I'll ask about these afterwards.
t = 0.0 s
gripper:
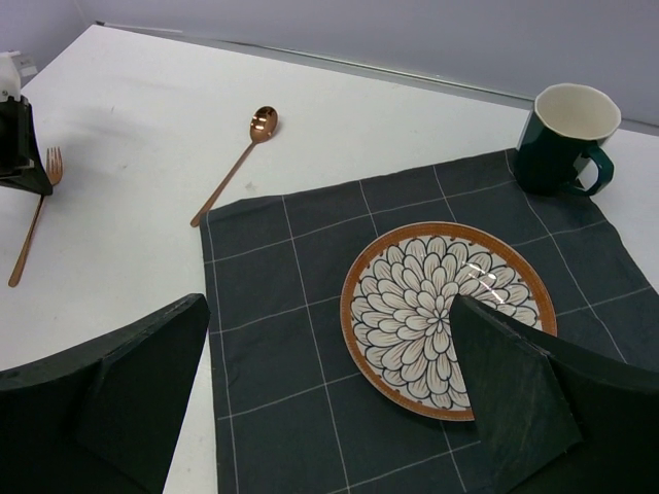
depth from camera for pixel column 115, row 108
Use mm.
639 mm

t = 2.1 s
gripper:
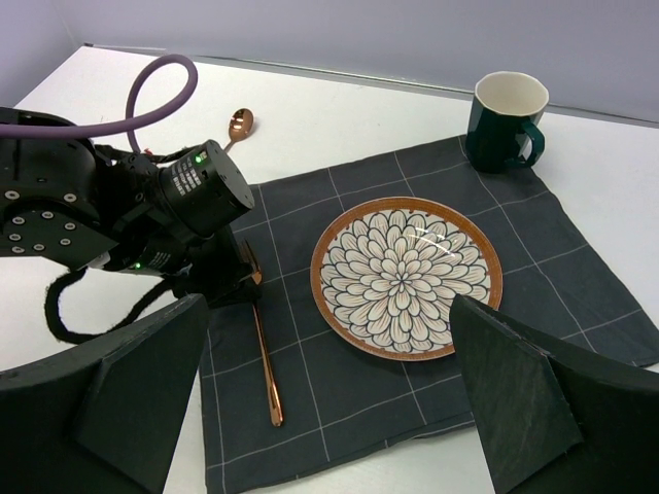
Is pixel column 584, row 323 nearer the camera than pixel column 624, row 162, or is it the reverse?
pixel column 584, row 323

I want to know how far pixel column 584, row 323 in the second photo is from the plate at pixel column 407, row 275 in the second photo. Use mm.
190 mm

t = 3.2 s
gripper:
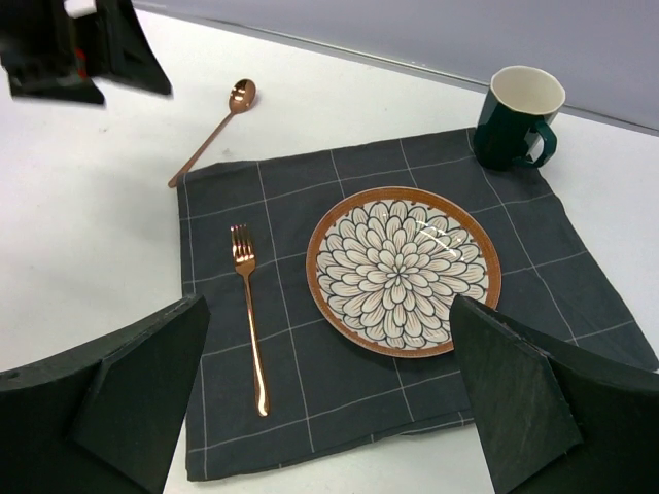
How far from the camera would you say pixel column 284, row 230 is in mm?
489 mm

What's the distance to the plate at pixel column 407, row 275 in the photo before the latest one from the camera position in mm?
466 mm

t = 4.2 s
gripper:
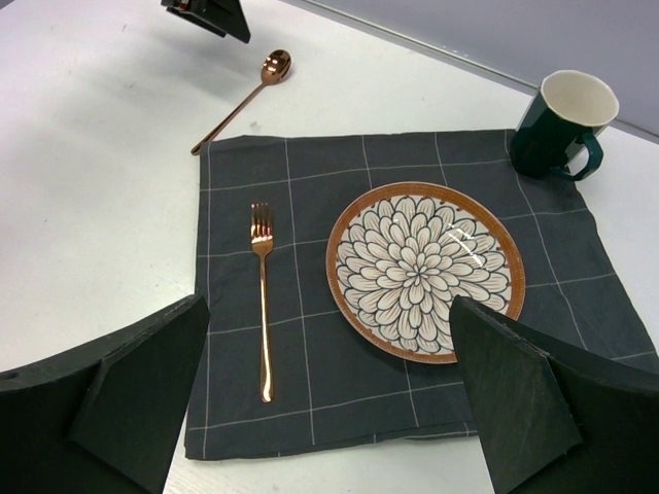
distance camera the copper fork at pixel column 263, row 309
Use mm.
417 mm

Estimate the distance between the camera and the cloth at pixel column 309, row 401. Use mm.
375 mm

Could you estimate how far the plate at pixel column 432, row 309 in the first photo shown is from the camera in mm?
422 mm

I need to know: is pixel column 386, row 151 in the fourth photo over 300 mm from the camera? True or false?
true

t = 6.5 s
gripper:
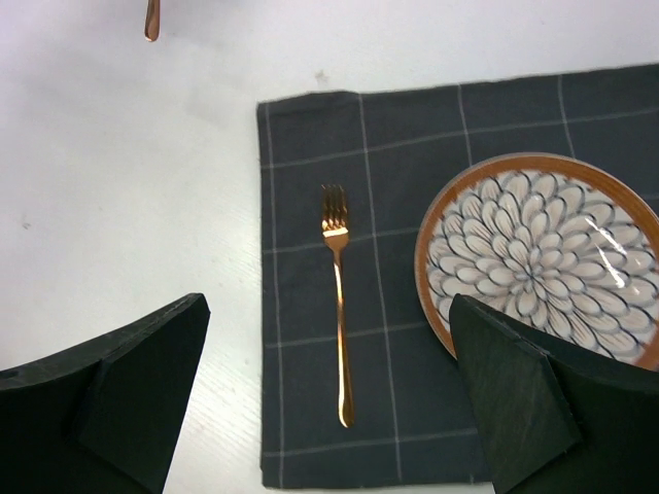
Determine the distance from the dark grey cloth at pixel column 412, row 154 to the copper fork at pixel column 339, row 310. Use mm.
166 mm

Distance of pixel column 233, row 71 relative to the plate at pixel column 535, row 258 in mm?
369 mm

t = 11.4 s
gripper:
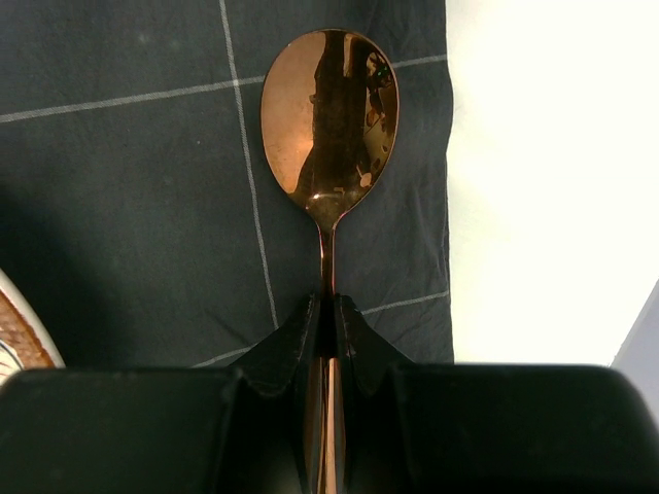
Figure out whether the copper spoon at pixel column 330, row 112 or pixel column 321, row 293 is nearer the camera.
the copper spoon at pixel column 330, row 112

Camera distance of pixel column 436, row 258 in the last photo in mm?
163 mm

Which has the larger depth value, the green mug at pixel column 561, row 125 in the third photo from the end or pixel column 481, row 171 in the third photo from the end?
pixel column 481, row 171 in the third photo from the end

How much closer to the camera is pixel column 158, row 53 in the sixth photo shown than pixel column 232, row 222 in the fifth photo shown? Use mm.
292 mm

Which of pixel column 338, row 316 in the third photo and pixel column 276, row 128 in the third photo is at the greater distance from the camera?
pixel column 276, row 128 in the third photo

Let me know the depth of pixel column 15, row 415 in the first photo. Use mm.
61 mm

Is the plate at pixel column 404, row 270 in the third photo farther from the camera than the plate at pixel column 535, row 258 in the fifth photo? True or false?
true

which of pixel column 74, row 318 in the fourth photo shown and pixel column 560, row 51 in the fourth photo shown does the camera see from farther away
pixel column 560, row 51 in the fourth photo shown

